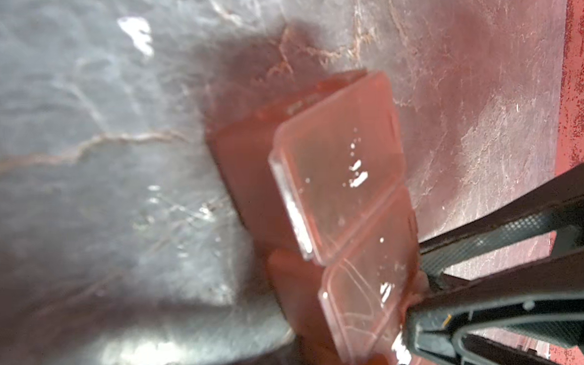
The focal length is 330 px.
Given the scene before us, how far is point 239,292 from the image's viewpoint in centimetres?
8.2

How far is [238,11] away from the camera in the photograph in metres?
0.08

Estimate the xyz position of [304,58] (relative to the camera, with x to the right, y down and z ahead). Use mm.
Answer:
(4, -31, 91)

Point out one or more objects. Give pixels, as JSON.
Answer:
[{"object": "end lid", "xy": [343, 157]}, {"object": "pill organiser", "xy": [337, 187]}]

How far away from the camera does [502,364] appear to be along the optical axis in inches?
3.29

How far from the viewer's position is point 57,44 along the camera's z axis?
58mm

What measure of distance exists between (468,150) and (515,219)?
96 millimetres

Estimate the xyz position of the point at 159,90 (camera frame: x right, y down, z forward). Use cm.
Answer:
(-2.3, -1.6, 6.8)

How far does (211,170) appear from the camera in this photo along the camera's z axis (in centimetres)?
7.6

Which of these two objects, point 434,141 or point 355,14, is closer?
point 355,14

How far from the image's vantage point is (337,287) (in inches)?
2.78

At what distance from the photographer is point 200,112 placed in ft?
0.24

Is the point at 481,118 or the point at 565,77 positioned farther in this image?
the point at 565,77

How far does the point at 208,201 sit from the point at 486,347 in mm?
84

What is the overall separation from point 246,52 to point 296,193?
35mm

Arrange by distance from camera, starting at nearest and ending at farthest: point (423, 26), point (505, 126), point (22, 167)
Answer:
1. point (22, 167)
2. point (423, 26)
3. point (505, 126)

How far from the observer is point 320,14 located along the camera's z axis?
0.09m
